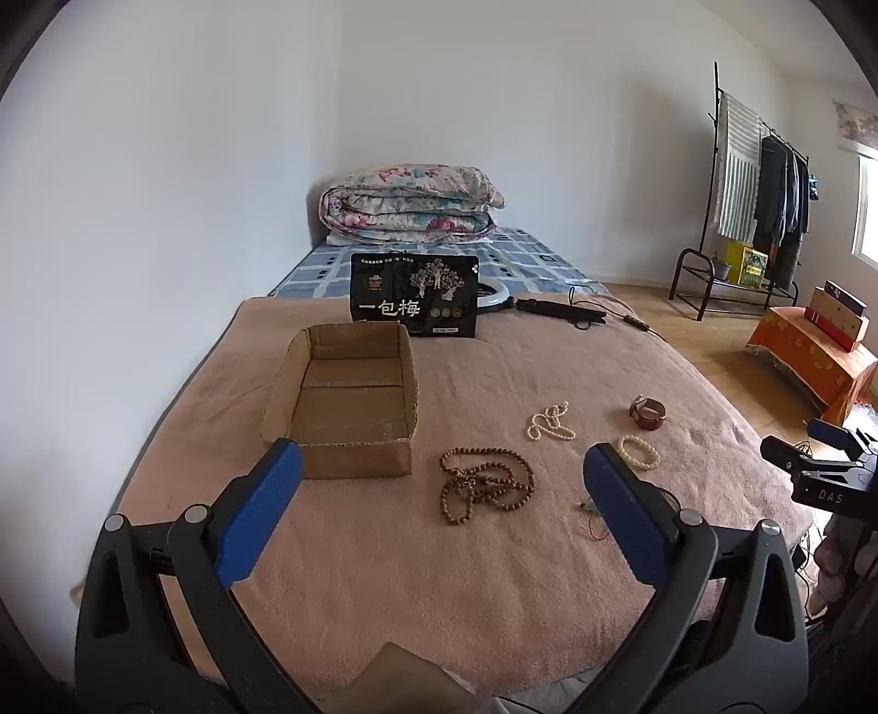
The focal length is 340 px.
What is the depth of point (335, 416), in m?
0.425
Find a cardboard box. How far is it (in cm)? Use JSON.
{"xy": [343, 397], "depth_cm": 46.1}
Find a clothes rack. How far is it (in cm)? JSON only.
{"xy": [690, 251], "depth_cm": 161.4}
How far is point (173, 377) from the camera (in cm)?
43.4
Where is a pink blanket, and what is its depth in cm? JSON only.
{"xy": [513, 601], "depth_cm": 23.0}
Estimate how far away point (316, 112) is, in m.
1.106
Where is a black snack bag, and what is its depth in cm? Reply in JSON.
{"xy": [431, 293], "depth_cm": 61.2}
